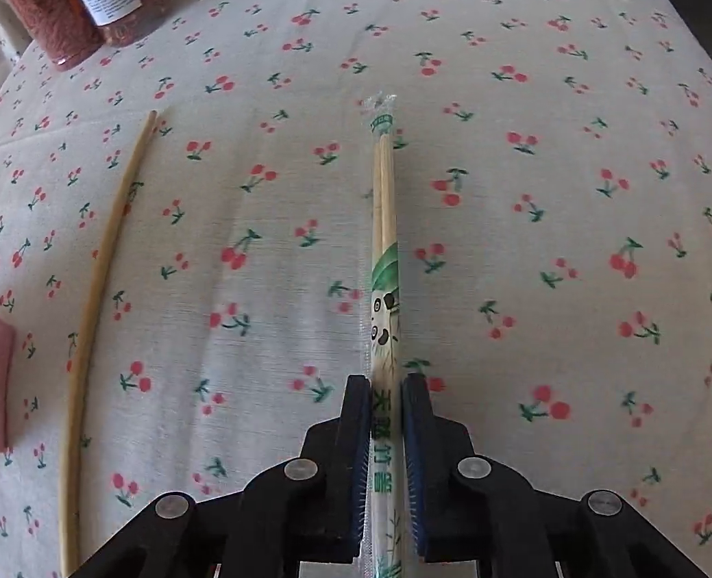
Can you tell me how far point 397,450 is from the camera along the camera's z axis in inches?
4.46

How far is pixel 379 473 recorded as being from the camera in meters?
0.111

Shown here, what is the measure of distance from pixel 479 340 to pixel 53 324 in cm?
18.7

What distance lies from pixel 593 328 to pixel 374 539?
3.94 inches

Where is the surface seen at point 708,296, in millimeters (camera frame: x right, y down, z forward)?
(138, 4, 124)

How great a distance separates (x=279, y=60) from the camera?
0.653 ft

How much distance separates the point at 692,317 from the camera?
0.403 feet

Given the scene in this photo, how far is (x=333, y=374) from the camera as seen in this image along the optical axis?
13.8 centimetres

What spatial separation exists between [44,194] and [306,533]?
237 millimetres

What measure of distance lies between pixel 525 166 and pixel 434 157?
1.50 inches

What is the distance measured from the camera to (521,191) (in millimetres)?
153

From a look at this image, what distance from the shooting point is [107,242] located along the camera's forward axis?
169 millimetres

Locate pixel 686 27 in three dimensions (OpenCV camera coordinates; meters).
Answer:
(0.224, -0.182, 0.180)

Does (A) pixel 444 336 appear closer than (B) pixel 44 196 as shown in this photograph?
Yes

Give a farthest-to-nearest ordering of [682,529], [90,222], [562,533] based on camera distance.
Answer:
[90,222]
[682,529]
[562,533]

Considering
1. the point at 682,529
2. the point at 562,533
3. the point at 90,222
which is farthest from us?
the point at 90,222

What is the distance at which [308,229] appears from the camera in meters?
0.160

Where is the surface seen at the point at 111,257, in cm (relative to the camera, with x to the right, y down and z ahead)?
(-11.2, -1.3, 16.9)

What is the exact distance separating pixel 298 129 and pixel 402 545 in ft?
0.552

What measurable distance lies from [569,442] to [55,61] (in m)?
0.402

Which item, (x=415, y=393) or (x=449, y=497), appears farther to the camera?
(x=415, y=393)

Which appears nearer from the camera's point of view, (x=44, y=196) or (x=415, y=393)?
(x=415, y=393)

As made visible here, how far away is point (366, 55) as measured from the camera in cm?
19.2
